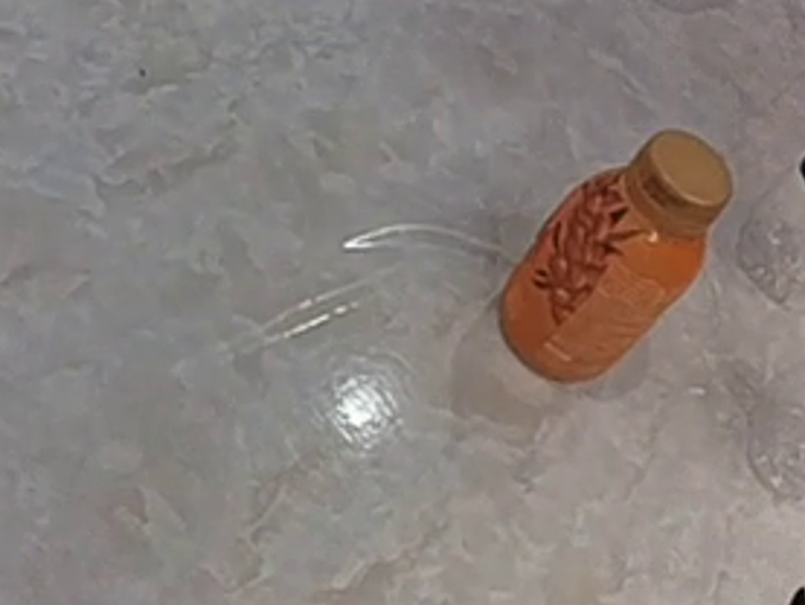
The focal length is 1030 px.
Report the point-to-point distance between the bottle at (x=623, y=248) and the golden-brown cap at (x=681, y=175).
It's about 36 mm.
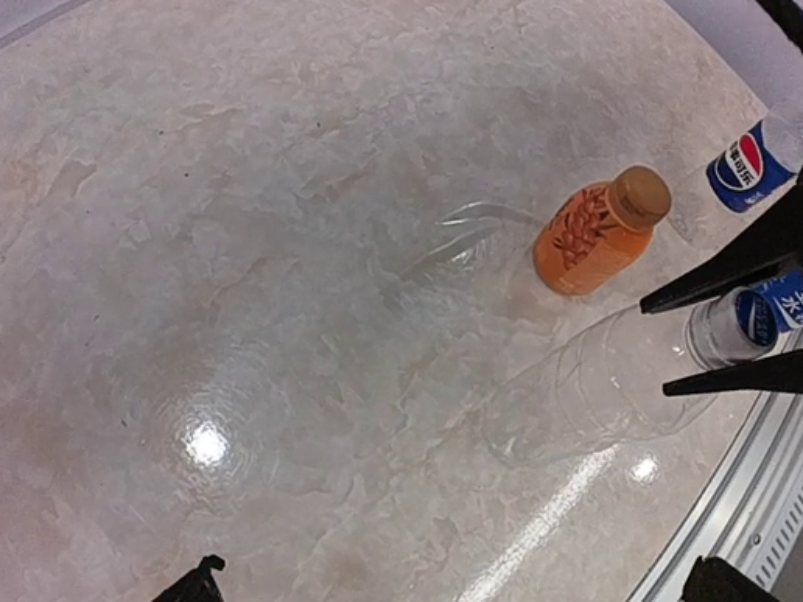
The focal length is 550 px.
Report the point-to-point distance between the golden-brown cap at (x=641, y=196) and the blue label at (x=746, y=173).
It's about 154 mm.
